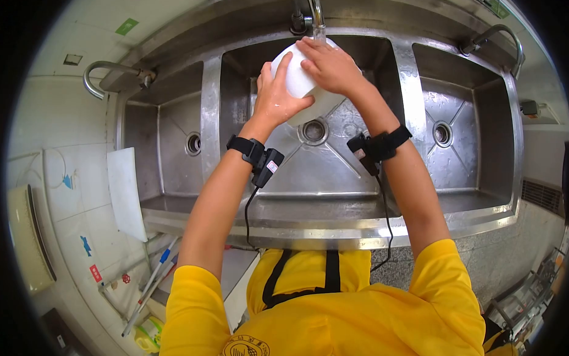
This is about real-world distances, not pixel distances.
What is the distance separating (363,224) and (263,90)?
0.381 m

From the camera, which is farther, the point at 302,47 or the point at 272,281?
the point at 272,281

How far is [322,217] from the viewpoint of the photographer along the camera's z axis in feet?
1.584

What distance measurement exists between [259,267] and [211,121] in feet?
1.457

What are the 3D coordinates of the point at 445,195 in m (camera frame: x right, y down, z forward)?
(0.630, 0.065, 0.533)

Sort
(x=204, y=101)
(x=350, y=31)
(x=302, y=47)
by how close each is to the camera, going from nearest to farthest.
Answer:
1. (x=302, y=47)
2. (x=350, y=31)
3. (x=204, y=101)

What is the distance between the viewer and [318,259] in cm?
42.2

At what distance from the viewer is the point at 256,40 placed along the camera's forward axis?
425mm

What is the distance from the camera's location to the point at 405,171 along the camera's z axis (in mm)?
213

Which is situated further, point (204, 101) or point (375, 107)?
point (204, 101)

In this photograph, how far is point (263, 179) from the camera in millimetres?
317

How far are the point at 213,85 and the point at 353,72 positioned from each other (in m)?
0.404

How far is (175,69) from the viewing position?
51.3 cm

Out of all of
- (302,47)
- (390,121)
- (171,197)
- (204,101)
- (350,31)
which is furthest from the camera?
(171,197)

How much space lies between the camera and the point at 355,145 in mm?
283

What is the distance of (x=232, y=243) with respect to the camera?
0.505 meters

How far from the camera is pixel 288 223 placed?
48.0 cm

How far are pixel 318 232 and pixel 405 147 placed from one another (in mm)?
309

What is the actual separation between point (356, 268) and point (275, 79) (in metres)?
0.442

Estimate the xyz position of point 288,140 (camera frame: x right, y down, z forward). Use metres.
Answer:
(0.015, -0.139, 0.694)

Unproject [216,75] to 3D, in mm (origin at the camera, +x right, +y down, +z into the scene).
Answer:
(-201, -300, 464)

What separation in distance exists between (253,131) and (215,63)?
366mm

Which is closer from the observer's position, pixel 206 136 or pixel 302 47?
pixel 302 47
